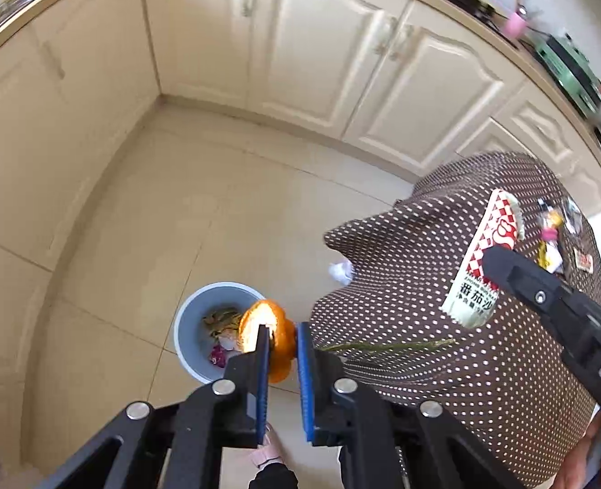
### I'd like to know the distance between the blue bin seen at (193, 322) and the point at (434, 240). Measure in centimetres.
60.6

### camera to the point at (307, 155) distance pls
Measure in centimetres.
110.5

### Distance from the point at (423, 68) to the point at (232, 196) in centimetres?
78.4

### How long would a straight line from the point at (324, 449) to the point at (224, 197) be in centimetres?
95.1

